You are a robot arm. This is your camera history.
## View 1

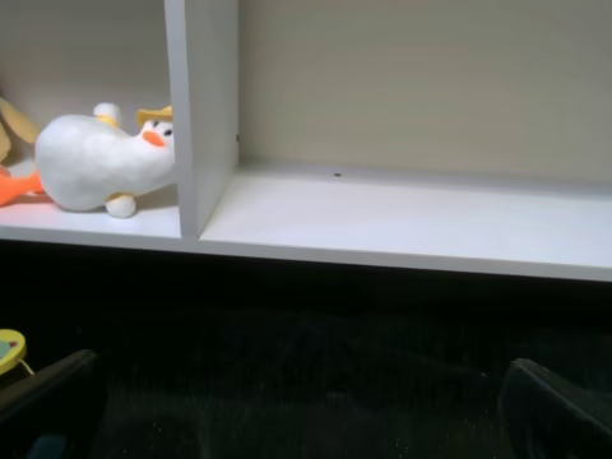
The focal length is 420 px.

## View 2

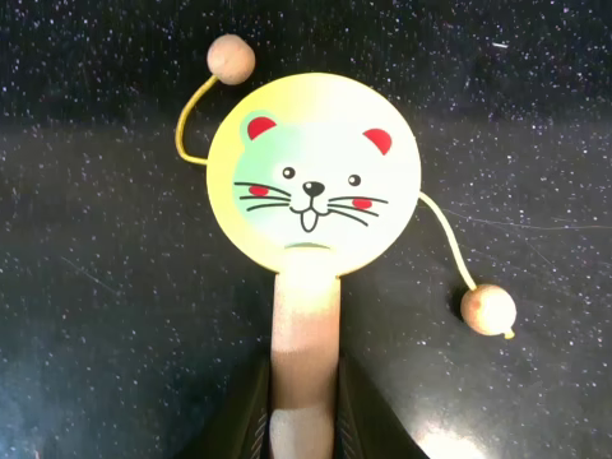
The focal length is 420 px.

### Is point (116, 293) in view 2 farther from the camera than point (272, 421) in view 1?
No.

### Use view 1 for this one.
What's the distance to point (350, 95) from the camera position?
Approximately 44.7 cm.

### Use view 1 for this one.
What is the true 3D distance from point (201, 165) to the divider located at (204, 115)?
Approximately 3.7 cm.

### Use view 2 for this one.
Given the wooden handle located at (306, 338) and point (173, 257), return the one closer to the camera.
The wooden handle located at (306, 338).

